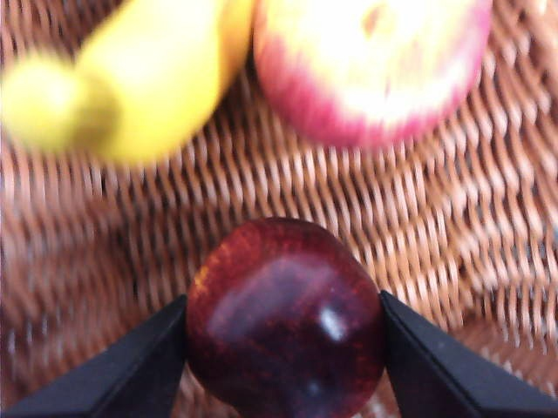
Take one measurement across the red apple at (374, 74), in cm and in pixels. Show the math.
Actual size ≈ 6.3 cm
Edges: (257, 74), (478, 74)
Size in the image = 478 - 257 = 221 px
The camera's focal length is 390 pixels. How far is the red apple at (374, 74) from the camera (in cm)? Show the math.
Distance = focal length × actual size / size in the image = 390 × 6.3 / 221 = 11.1 cm
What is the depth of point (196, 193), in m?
0.161
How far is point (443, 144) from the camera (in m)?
0.162
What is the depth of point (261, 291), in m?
0.097
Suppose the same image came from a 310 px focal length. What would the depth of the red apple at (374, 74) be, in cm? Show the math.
Distance = focal length × actual size / size in the image = 310 × 6.3 / 221 = 8.8 cm
